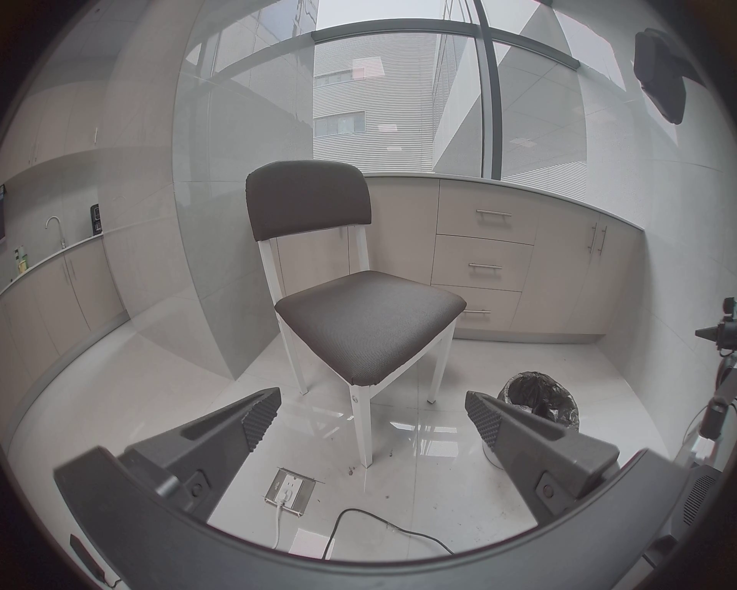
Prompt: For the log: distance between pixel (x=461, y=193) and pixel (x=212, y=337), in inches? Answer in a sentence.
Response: It's about 44 inches.

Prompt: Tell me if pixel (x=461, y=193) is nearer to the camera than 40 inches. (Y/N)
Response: Y

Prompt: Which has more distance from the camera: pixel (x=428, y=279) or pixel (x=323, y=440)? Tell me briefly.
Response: Probably pixel (x=428, y=279).

